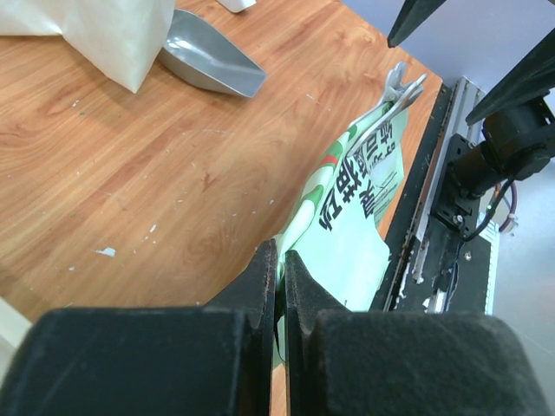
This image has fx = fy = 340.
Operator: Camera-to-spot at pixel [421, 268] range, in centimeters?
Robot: 41.1 centimeters
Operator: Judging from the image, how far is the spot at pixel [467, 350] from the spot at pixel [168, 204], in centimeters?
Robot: 31.7 centimeters
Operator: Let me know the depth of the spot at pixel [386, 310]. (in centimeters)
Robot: 37.4 centimeters
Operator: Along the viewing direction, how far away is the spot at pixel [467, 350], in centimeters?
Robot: 3.2 centimeters
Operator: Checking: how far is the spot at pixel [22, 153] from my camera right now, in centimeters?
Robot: 29.0 centimeters
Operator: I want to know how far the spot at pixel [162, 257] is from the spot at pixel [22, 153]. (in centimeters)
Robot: 15.1 centimeters
